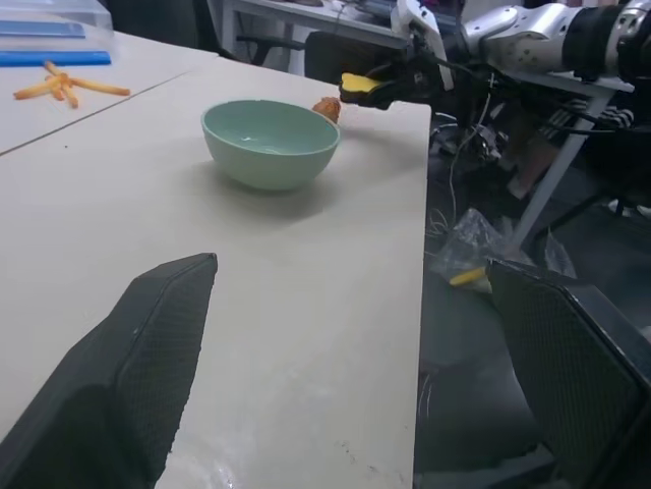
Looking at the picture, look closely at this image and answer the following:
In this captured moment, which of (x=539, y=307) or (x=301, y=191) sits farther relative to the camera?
(x=301, y=191)

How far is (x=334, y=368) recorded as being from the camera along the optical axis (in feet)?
0.818

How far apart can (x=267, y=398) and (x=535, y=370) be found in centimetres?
17.4

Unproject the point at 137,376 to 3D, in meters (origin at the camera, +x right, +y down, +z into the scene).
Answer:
(-0.029, 0.020, 0.062)

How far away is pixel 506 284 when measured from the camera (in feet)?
0.312

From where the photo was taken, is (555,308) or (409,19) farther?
(409,19)

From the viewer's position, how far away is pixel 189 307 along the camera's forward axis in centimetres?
8.3

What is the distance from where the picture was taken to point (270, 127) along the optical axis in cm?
43.3

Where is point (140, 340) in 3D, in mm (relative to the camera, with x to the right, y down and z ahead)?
(-29, 15, 63)

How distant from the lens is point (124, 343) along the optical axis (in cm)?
6.2

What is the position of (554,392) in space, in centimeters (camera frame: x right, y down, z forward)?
(4.3, 2.7, 7.4)

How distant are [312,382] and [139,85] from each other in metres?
0.507

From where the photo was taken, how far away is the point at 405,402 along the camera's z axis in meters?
0.238

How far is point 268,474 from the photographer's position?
0.634 ft

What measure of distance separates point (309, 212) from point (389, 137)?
0.218 metres

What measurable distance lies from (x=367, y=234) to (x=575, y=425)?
30.1 centimetres

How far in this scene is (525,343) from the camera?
0.275 feet

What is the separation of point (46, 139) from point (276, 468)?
385 millimetres

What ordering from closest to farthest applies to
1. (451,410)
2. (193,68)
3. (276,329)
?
1. (276,329)
2. (451,410)
3. (193,68)

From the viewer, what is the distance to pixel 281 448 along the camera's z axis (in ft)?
0.672

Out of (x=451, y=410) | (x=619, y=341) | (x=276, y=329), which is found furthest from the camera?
(x=451, y=410)

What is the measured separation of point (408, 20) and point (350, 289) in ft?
0.998

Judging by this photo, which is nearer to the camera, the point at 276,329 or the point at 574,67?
the point at 276,329
